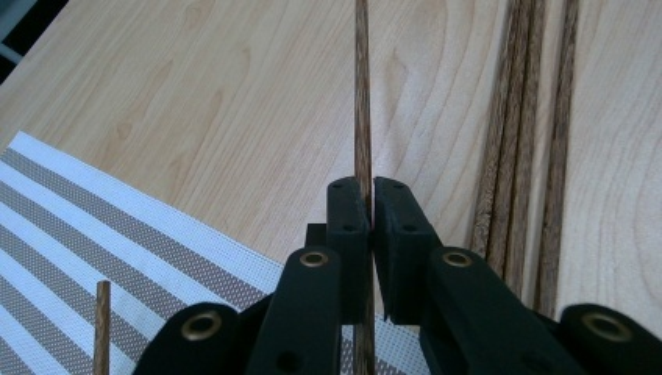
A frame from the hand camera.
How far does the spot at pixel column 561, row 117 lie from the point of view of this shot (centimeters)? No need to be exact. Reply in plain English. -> The range from the camera to the spot at pixel column 561, row 117 is 14 centimeters.
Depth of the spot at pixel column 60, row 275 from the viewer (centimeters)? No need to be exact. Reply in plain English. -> From where the picture was taken, the spot at pixel column 60, row 275 is about 19 centimeters away.
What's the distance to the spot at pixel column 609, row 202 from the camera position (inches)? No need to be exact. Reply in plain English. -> The camera is separated from the spot at pixel column 609, row 202 by 5 inches.
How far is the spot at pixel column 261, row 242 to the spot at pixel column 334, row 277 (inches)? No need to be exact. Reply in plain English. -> A straight line from the spot at pixel column 261, row 242 to the spot at pixel column 334, row 277 would be 4 inches long.
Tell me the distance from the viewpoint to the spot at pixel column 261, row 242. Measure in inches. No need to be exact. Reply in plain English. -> The spot at pixel column 261, row 242 has a depth from the camera of 6 inches.
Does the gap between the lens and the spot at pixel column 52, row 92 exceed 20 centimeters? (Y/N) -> Y.
